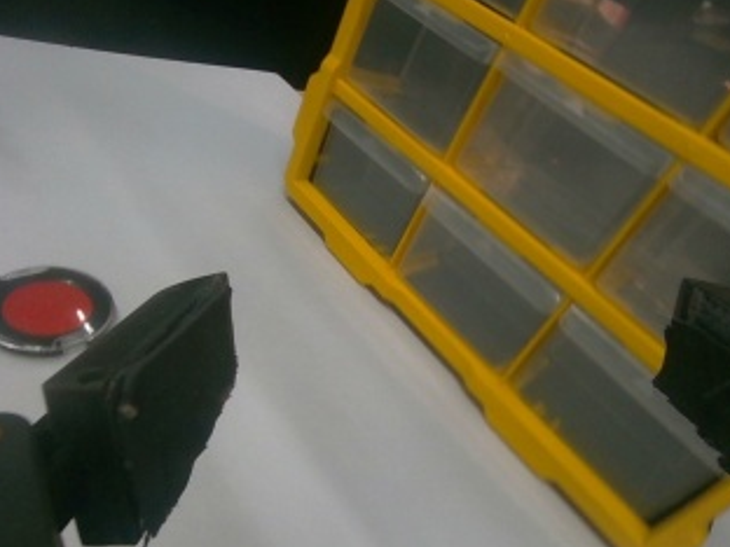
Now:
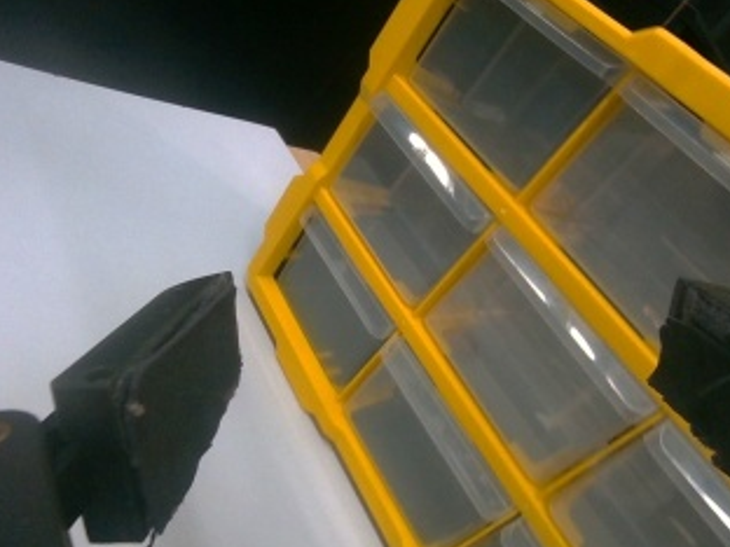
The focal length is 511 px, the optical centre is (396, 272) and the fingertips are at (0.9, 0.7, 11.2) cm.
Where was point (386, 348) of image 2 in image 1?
[426, 198]
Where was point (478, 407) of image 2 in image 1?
[519, 223]
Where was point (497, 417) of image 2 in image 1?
[537, 226]
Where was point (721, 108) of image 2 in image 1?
out of view
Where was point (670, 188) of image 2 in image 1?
out of view
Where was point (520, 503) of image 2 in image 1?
[571, 290]
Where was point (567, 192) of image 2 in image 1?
[561, 1]
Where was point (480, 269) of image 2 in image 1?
[499, 95]
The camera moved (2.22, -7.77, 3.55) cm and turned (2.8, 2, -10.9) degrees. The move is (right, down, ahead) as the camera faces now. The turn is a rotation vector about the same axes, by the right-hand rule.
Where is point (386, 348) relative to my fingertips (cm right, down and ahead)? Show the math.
In image 1: (426, 198)
Lens distortion: small
Without the rotation = (426, 198) rotated by (-2.8, -2, 10.9) degrees = (419, 229)
Disparity in y = 229 - 348 = -119 px
Pixels from centre = 229 - 272 = -43 px
Depth = (focal length * move down - pixels from centre * move ahead) / disparity = (511 * (-7.77) - (-43) * 3.55) / (-119) = (-3970.47 - (-152.65)) / (-119) = -3817.82 / (-119) = 32.1 cm
Right of the camera = (x - centre x) * depth / focal length = (386 - 396) * 32.1 / 511 = -0.6 cm
Down from the camera = (y - centre y) * depth / focal length = (348 - 272) * 32.1 / 511 = 4.8 cm
Offset = (right, down, depth) - fingertips = (-0.6, 4.8, 32.1) - (0.9, 0.7, 11.2) = (-1.5, 4.1, 20.9) cm
Between the fingers? no
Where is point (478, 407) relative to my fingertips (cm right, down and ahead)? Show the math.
In image 1: (519, 223)
Lens distortion: small
Without the rotation = (519, 223) rotated by (-2.8, -2, 10.9) degrees = (505, 270)
Disparity in y = 270 - 407 = -137 px
Pixels from centre = 270 - 272 = -2 px
Depth = (focal length * move down - pixels from centre * move ahead) / disparity = (511 * (-7.77) - (-2) * 3.55) / (-137) = (-3970.47 - (-7.1)) / (-137) = -3963.37 / (-137) = 28.9 cm
Right of the camera = (x - centre x) * depth / focal length = (478 - 396) * 28.9 / 511 = 4.6 cm
Down from the camera = (y - centre y) * depth / focal length = (407 - 272) * 28.9 / 511 = 7.6 cm
Offset = (right, down, depth) - fingertips = (4.6, 7.6, 28.9) - (0.9, 0.7, 11.2) = (3.7, 6.9, 17.7) cm
Between the fingers? no
